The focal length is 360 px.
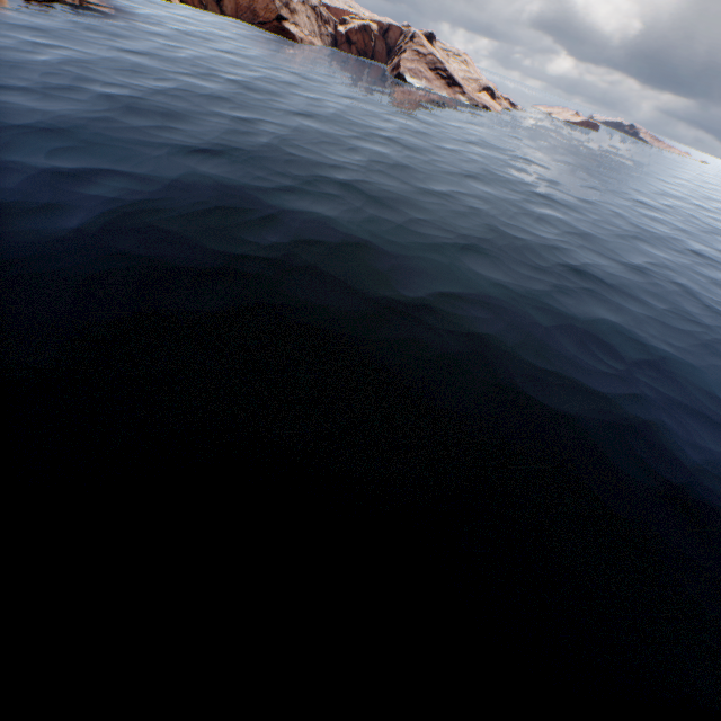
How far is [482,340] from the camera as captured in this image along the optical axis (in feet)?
59.1

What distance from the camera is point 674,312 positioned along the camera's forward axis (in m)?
27.8

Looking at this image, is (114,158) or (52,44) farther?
(52,44)

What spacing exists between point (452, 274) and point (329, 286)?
8703mm

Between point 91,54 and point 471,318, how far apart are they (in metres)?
45.6

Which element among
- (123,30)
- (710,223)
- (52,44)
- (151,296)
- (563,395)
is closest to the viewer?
(151,296)

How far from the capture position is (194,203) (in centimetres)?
2016

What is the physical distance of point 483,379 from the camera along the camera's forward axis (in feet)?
52.3

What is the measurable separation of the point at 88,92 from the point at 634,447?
42.7 meters

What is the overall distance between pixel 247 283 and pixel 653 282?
1364 inches

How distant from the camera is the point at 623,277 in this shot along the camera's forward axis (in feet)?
99.6

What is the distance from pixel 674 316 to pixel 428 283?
68.5 feet

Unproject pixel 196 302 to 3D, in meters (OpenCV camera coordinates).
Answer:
(-6.60, -2.34, 14.52)

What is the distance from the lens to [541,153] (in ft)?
220

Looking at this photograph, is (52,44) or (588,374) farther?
(52,44)

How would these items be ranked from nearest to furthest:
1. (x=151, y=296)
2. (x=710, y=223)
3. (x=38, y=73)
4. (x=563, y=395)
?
1. (x=151, y=296)
2. (x=563, y=395)
3. (x=38, y=73)
4. (x=710, y=223)

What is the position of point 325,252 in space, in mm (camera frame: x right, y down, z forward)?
(-1980, -6001, 20109)

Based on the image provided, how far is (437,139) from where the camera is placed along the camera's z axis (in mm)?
51156

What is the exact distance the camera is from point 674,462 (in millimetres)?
15312

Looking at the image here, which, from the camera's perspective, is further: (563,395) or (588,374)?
(588,374)

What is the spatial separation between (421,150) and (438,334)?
35.9 meters

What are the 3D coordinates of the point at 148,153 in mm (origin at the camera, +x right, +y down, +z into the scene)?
(-13613, -13252, 23109)

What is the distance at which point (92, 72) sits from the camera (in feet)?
104
